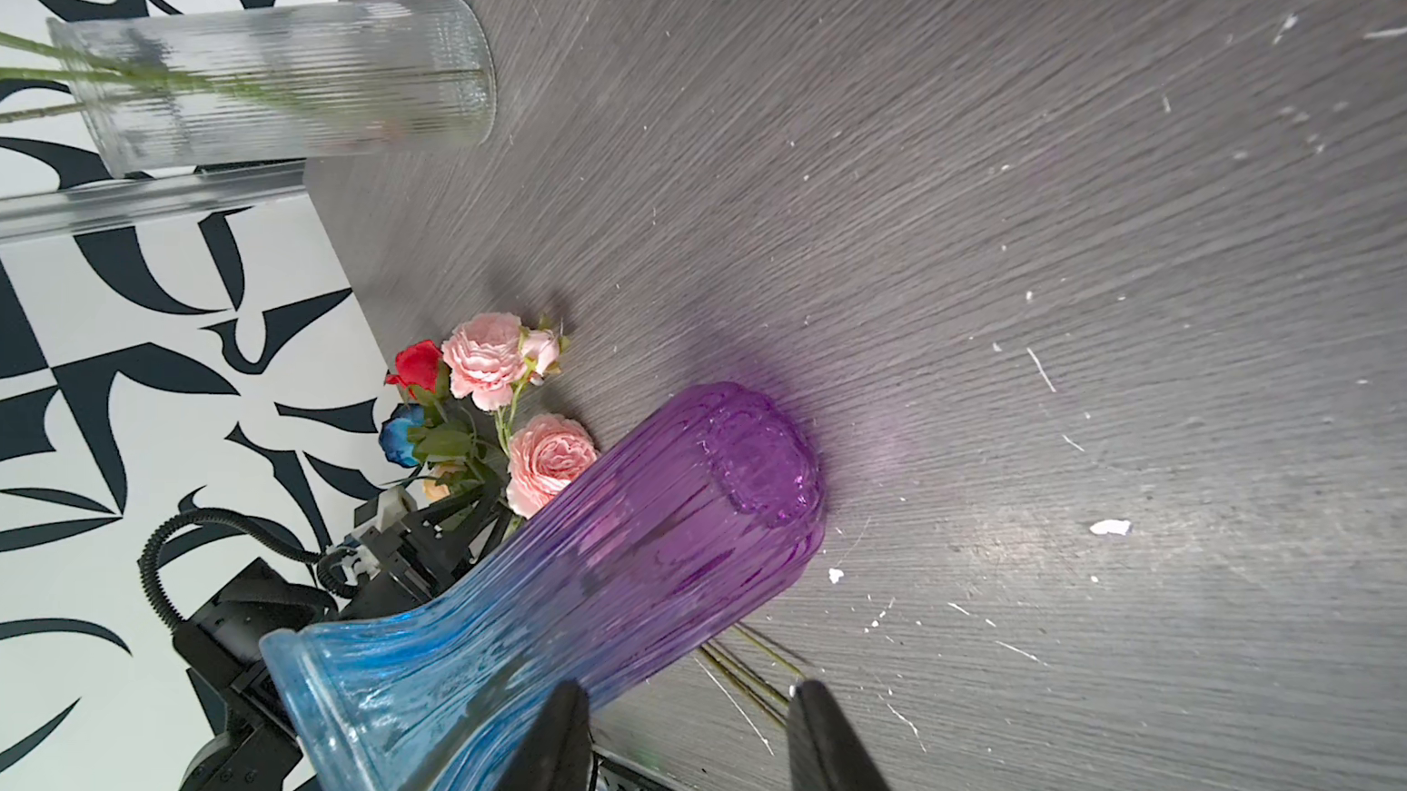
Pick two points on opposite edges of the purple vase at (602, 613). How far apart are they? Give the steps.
Actual span: about 20.7 cm
Opposite edges: (320, 780), (820, 486)
Span in pixels = sqrt((820 - 320)^2 + (780 - 486)^2) = 580 px
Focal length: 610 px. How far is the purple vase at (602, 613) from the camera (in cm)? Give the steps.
Distance = focal length * actual span / span in pixels = 610 * 20.7 / 580 = 21.8 cm
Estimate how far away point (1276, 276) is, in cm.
16.3
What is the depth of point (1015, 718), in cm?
26.7
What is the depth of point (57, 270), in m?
0.652
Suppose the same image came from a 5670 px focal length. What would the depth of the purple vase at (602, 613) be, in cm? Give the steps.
Distance = focal length * actual span / span in pixels = 5670 * 20.7 / 580 = 202.4 cm
